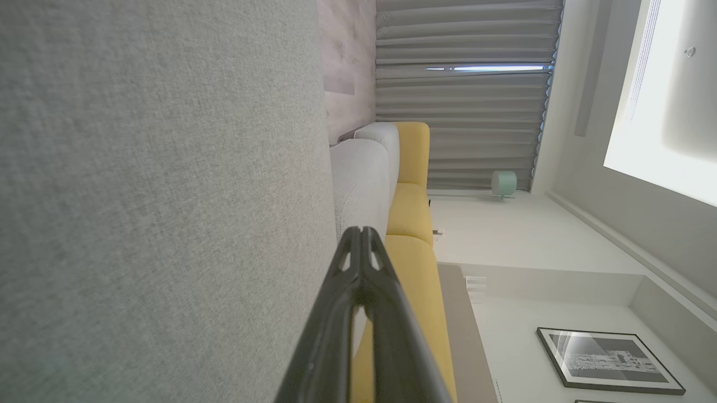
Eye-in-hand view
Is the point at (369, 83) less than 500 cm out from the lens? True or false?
true
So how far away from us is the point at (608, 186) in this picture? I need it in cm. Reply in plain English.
Measured from the camera, the point at (608, 186) is 246 cm away.
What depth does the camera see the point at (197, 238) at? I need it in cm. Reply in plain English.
Along the camera's viewing axis, the point at (197, 238) is 14 cm out.
